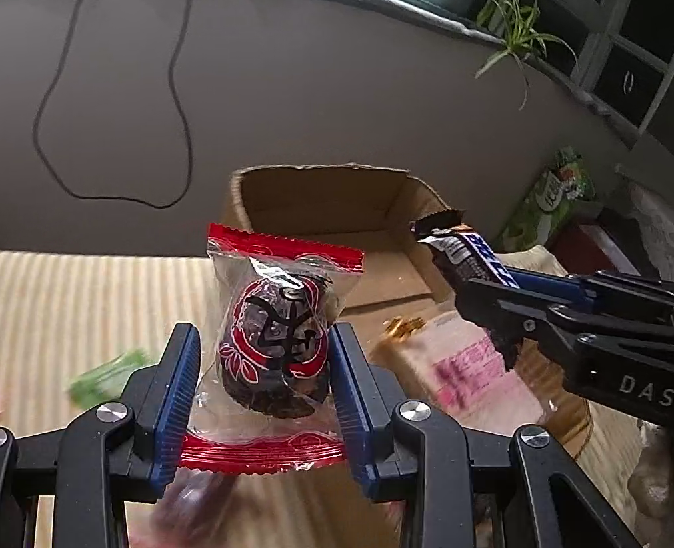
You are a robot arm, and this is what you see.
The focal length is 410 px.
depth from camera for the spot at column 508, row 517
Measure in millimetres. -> 66mm
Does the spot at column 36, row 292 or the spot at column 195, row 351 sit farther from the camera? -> the spot at column 36, row 292
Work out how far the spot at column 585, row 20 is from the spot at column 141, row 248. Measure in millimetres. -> 2021mm
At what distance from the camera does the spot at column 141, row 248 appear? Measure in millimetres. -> 611mm
